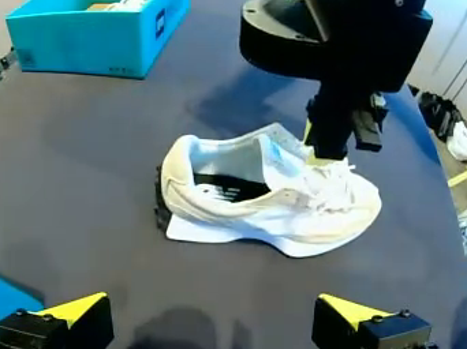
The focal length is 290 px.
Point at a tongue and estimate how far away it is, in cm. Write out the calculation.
Pixel: (283, 168)
Endpoints: (262, 163), (303, 161)
Apparent size = √((303 - 262)² + (163 - 161)²) = 41 px
Physical size ≈ 4.5 cm
Depth = focal length · physical size / apparent size = 290 · 4.5 / 41 = 31.8 cm
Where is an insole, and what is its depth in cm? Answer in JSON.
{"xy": [225, 188], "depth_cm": 33.9}
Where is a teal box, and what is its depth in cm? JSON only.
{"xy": [59, 36], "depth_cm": 41.7}
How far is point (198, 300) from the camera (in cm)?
30.4
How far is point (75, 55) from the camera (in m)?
0.455
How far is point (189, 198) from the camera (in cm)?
27.9
